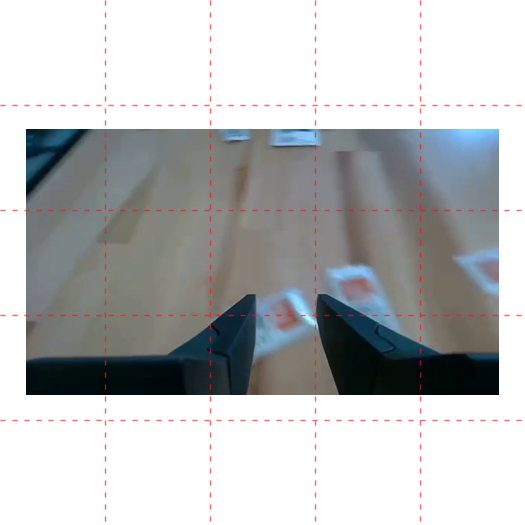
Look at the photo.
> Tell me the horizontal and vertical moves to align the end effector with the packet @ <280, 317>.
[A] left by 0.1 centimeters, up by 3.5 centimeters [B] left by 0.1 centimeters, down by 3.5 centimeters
[B]
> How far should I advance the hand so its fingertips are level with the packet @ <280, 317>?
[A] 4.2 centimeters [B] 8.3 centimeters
[A]
